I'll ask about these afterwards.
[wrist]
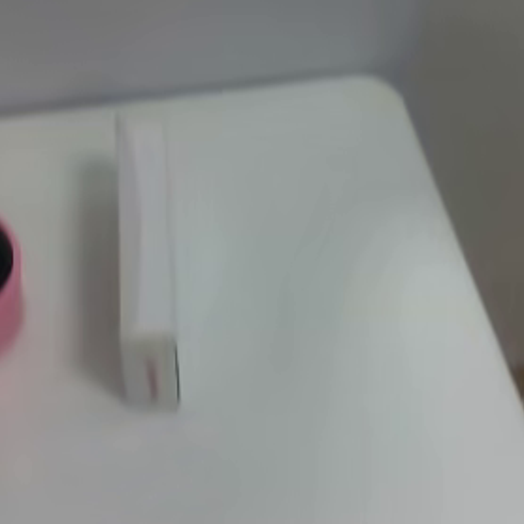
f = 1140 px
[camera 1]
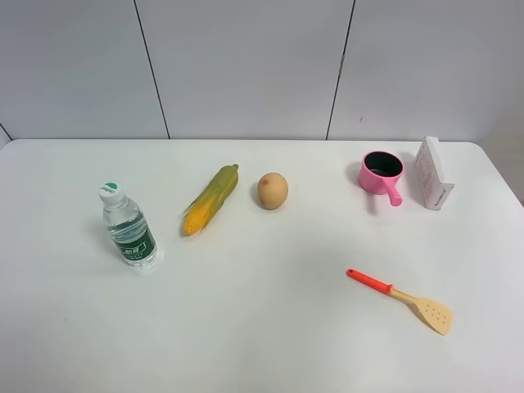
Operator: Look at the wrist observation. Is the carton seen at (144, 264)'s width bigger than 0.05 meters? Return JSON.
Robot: {"result": false}
